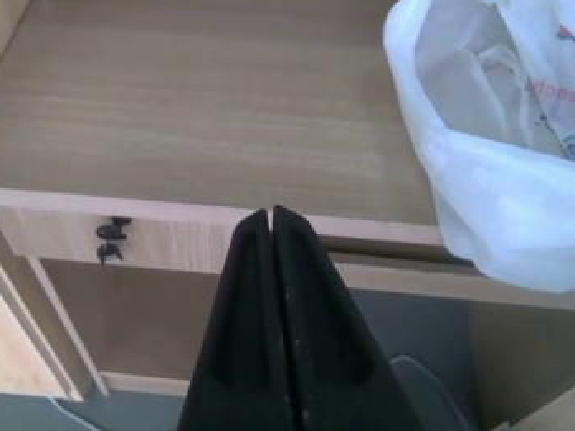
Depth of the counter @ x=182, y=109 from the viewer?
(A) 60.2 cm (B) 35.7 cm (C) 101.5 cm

A

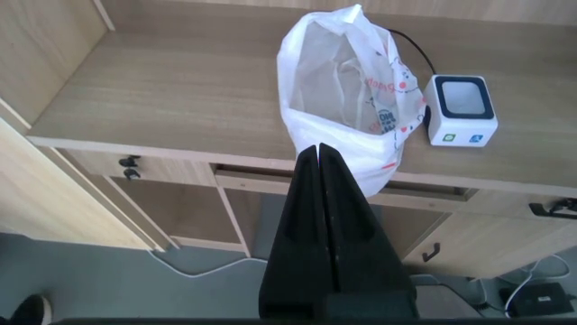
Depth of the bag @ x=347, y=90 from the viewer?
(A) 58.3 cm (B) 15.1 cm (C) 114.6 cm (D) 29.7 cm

A

